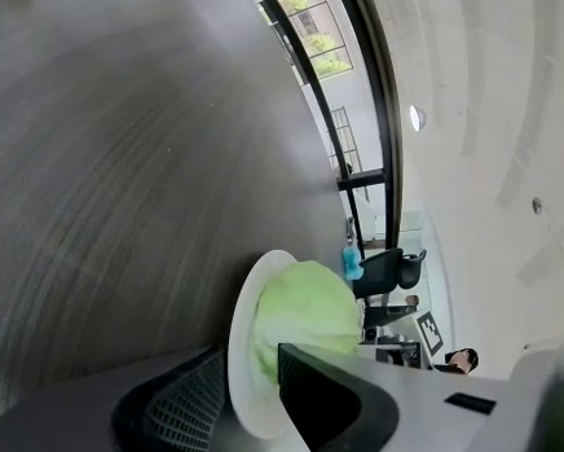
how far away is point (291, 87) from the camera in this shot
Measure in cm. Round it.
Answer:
36
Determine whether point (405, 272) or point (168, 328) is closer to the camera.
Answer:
point (168, 328)
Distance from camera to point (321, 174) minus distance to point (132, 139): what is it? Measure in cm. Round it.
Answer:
38
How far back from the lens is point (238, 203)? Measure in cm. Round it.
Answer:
12
